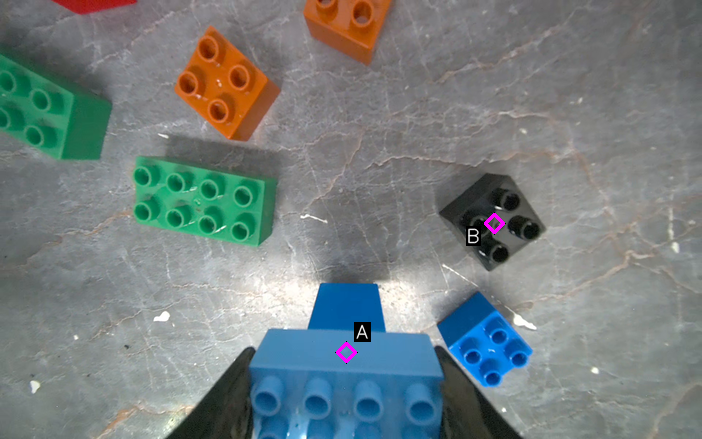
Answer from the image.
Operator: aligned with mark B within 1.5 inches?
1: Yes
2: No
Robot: 2
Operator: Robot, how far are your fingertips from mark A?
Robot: 0.6 inches
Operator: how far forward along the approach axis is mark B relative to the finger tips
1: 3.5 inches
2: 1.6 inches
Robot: 2
